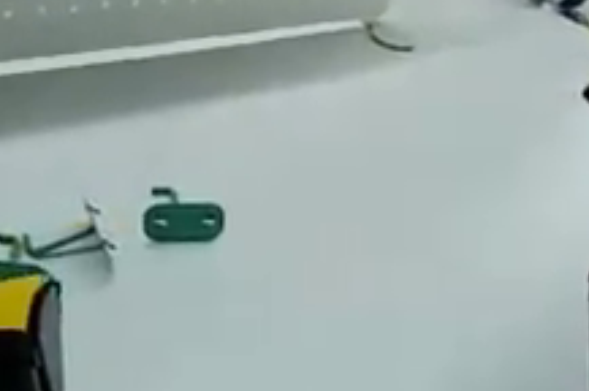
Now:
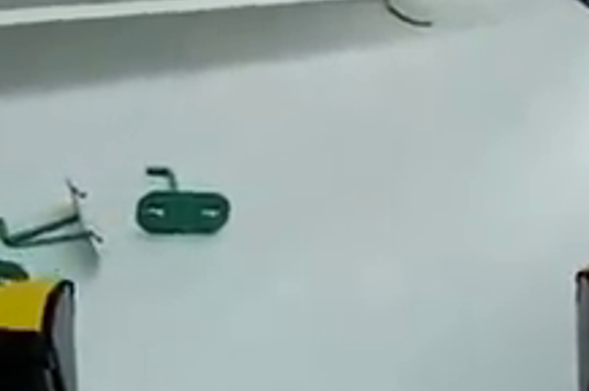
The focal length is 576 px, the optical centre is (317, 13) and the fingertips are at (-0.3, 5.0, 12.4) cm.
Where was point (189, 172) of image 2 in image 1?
[188, 190]
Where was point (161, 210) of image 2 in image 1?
[165, 220]
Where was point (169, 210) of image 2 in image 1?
[172, 220]
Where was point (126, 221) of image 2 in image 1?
[135, 232]
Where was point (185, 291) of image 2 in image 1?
[190, 297]
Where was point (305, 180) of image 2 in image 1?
[295, 194]
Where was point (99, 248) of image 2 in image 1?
[112, 255]
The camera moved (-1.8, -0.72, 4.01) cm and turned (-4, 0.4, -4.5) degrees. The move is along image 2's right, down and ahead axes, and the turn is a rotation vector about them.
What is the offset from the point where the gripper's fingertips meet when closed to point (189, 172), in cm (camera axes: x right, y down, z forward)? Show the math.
Same point in image 1: (188, 190)
Lens distortion: too large to triangulate
Estimated depth ≈ 29.4 cm
Right of the camera ≈ -6.9 cm
Down from the camera ≈ 8.5 cm
From the fingertips = (right, down, depth) - fingertips = (-6.9, 8.5, 29.4) - (-0.3, 5.0, 12.4) = (-6.6, 3.5, 17.0) cm
Between the fingers? no
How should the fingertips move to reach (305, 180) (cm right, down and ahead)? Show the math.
Same point in image 1: (295, 194)
Lens distortion: too large to triangulate
Estimated depth ≈ 31.7 cm
Right of the camera ≈ -0.7 cm
Down from the camera ≈ 9.5 cm
From the fingertips = (right, down, depth) - fingertips = (-0.7, 9.5, 31.7) - (-0.3, 5.0, 12.4) = (-0.4, 4.5, 19.3) cm
Between the fingers? no
